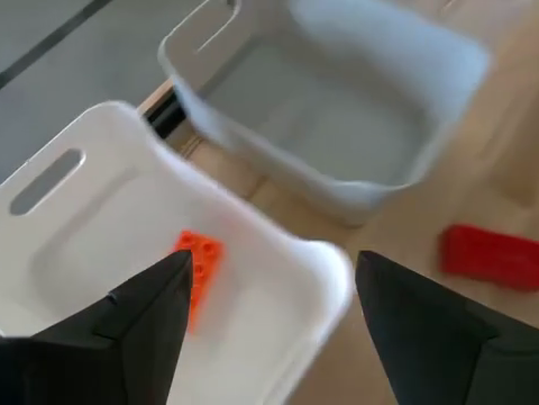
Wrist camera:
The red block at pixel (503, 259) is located 211 mm from the end effector's fingertips.
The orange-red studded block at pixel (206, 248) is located 149 mm from the end effector's fingertips.
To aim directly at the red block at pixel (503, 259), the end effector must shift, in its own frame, down.
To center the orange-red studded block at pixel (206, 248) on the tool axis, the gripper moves 39 mm left and 59 mm down.
